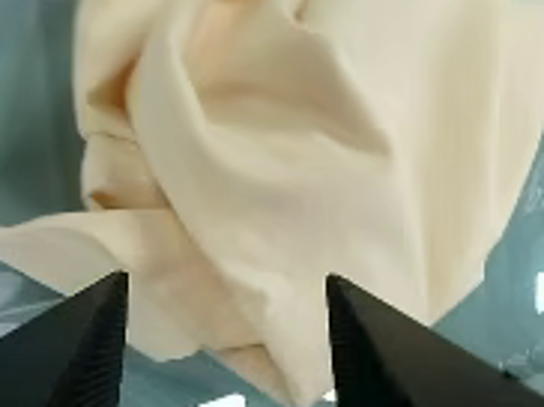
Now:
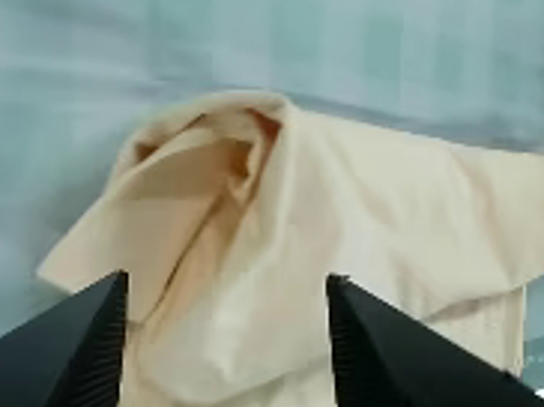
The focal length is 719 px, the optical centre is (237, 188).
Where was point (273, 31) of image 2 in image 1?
out of view
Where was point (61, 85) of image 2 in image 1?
out of view
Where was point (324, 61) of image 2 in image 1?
out of view
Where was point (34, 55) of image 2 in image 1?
out of view
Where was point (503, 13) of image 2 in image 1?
out of view
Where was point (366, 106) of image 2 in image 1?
out of view
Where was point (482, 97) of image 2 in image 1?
out of view
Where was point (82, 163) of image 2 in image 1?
out of view
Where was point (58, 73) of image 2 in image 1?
out of view
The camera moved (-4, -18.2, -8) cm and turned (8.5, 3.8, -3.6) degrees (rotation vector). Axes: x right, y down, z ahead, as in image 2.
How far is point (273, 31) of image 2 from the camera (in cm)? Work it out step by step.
Same point in image 1: out of view, so can't triangulate
Estimated depth ≈ 38.6 cm
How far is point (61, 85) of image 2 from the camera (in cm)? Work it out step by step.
Same point in image 1: out of view, so can't triangulate
Estimated depth ≈ 30.5 cm
